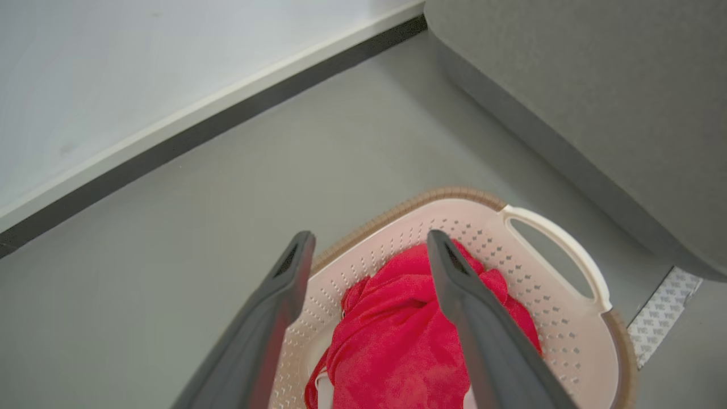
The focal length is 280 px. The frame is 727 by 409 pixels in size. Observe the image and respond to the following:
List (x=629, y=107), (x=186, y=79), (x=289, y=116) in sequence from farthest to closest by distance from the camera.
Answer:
(x=289, y=116) → (x=186, y=79) → (x=629, y=107)

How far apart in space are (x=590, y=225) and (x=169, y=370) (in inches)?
24.61

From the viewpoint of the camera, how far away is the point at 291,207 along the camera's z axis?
0.435m

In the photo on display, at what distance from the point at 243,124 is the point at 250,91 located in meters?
0.061

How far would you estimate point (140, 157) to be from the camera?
17.29 inches

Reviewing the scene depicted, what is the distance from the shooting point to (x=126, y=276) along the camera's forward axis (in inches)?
15.36

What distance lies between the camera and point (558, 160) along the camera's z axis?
36.7 centimetres

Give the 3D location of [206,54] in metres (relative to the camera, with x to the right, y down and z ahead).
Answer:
(-0.231, -0.238, 0.399)

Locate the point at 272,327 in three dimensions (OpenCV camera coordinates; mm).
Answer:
(-23, 28, 70)

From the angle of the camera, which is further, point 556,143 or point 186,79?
point 186,79

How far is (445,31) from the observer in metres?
0.386

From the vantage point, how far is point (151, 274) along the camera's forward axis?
39.2 cm

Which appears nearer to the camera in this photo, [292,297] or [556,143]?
[292,297]

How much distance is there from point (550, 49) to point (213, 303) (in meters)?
0.513

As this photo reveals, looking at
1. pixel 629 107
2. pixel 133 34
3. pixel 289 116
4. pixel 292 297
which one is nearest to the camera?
pixel 292 297

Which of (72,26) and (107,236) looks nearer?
(72,26)

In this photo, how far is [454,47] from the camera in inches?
15.31

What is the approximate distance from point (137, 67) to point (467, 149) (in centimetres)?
50.2

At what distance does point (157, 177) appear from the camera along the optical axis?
1.501 ft

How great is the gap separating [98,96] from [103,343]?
0.331 m

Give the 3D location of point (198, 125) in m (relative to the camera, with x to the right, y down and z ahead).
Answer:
(-0.279, -0.154, 0.461)

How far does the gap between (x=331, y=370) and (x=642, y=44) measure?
412mm

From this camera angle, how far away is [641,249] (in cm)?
39.5
